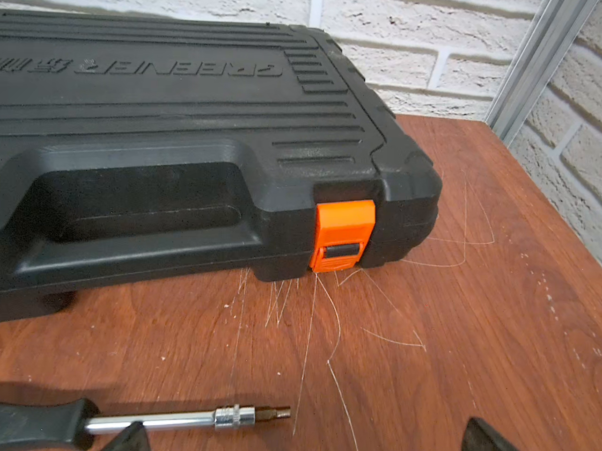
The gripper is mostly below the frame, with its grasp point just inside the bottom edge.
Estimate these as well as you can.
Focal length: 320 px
- Determine if the black tool case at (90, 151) is positioned left of the end effector. (Y/N)
- Y.
- How much further along its pointing direction must the tool tip go to reach the level of the black tool case?
- 10.1 centimeters.
